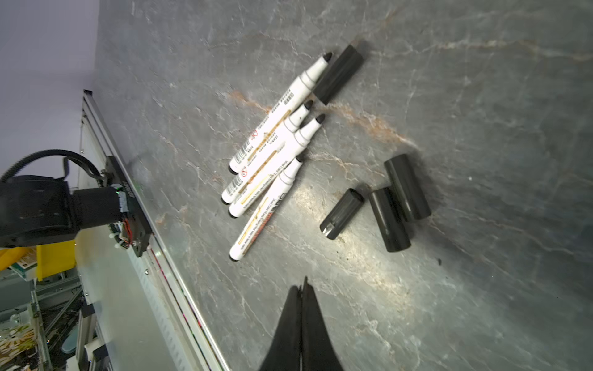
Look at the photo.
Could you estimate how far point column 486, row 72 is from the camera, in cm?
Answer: About 10.0 centimeters from the camera.
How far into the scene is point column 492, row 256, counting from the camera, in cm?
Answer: I'd say 10.5 centimeters.
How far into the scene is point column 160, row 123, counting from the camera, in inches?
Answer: I'd estimate 11.5 inches.
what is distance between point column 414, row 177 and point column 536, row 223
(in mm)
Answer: Close to 53 millimeters.
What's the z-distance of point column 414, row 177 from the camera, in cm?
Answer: Maybe 11.4 centimeters.
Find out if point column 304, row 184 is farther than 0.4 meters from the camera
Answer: no
